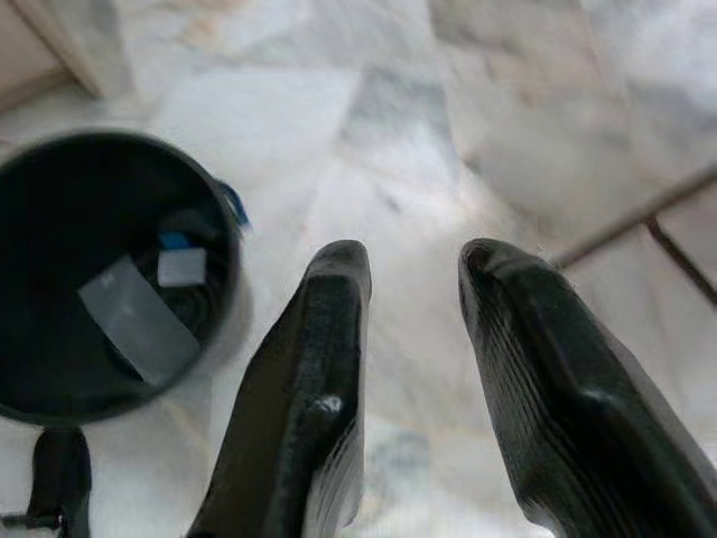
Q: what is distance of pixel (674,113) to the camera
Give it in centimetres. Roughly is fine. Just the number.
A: 85
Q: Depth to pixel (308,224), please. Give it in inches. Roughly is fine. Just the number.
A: 30
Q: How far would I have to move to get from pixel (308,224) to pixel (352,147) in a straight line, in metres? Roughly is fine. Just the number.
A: 0.16
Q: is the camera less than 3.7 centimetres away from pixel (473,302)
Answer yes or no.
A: No
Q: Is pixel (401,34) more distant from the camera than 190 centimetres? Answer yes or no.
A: No
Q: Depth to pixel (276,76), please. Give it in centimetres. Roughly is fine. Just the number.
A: 83
